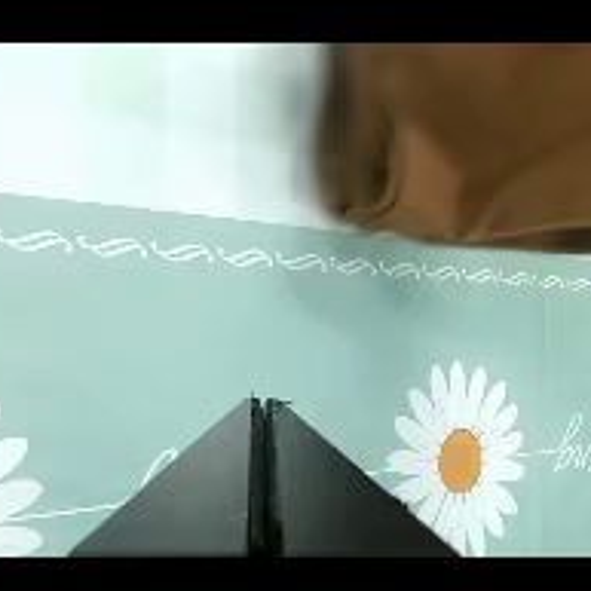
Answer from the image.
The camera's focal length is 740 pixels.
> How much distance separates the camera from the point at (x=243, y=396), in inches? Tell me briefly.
It's about 14.2 inches away.
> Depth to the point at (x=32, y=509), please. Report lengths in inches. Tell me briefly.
Around 11.7 inches.
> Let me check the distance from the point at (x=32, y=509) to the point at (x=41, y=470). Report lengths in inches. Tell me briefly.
It comes to 0.6 inches.
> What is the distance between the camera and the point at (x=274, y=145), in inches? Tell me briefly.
Roughly 14.9 inches from the viewpoint.
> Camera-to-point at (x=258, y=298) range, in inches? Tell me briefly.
Roughly 14.5 inches.
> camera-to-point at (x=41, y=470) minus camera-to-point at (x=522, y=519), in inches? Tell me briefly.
Just about -7.0 inches.
